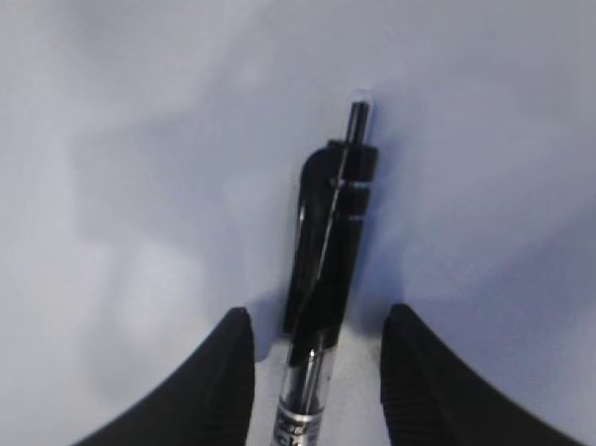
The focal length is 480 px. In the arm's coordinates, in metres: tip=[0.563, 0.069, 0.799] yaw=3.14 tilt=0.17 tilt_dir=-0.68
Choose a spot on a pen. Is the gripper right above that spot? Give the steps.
Pen: pixel (327, 257)
Spot straight below the gripper: (314, 320)
Error right in the image ~ 0.003 m
Error up in the image ~ 0.019 m
Image right, in the arm's axes = (cos(yaw), sin(yaw)) = (cos(3.14), sin(3.14)) = (-1.000, 0.002)
Image up, in the arm's axes = (-sin(yaw), cos(yaw)) = (-0.002, -1.000)
Move = error right * image right + error up * image up = 0.003 * (-1.000, 0.002) + 0.019 * (-0.002, -1.000) = (-0.003, -0.019) m
Target = tip + move = (0.563, 0.069) + (-0.003, -0.019) = (0.560, 0.050) m
Length of the move = sqrt((-0.003)**2 + (-0.019)**2) = 0.019 m
Lined up (within 0.02 m)? 0.019 < 0.02, so yes
